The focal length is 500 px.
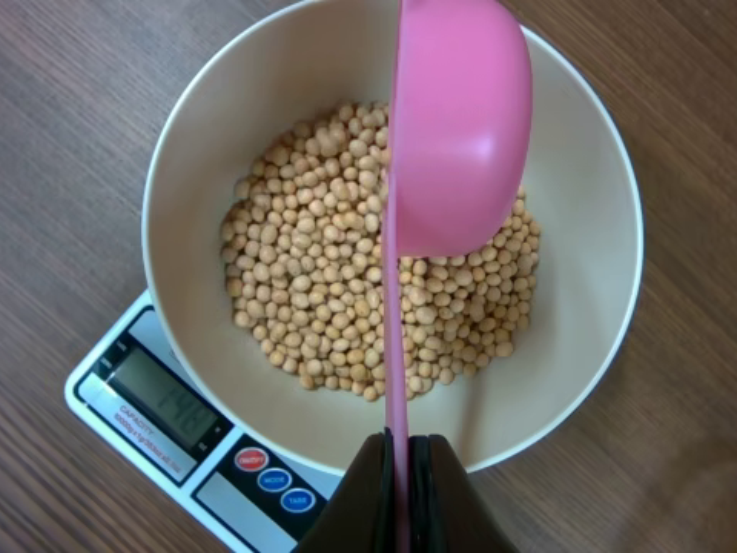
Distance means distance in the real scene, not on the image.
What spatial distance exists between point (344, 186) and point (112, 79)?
15.6 centimetres

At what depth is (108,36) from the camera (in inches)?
10.82

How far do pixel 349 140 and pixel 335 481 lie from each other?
0.154m

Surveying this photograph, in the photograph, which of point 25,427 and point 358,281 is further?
point 25,427

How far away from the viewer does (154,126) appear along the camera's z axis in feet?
0.885

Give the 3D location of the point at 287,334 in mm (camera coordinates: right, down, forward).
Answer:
(-32, 23, 204)

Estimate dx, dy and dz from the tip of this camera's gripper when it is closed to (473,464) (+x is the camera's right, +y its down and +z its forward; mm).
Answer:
(26, 25, 61)

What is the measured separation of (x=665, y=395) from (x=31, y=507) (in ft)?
1.070

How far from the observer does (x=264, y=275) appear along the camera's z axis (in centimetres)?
20.2

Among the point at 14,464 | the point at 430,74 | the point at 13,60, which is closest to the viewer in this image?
the point at 430,74

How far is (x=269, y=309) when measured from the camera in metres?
0.203

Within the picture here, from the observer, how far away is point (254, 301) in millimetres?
202

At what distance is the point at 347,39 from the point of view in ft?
0.617

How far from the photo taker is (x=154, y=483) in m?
0.249

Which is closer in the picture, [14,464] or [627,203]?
[627,203]

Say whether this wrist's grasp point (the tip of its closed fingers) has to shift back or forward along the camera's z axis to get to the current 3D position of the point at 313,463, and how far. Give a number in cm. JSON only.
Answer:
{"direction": "forward", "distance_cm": 6.0}

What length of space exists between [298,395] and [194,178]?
8.8cm

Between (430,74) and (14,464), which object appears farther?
(14,464)

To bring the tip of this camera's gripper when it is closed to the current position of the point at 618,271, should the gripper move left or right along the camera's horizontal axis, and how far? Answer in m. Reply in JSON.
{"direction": "right", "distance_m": 0.082}

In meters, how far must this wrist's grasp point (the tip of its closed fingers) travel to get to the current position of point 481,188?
0.056

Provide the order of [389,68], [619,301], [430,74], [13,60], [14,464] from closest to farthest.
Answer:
[430,74] → [619,301] → [389,68] → [14,464] → [13,60]

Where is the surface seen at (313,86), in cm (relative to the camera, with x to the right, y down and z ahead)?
(-2.2, -7.7, 20.4)

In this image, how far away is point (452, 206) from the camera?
106 millimetres

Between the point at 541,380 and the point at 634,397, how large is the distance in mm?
116

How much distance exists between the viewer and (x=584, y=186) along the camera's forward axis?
0.187 metres

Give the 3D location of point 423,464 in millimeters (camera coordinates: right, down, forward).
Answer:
(9, 30, 79)
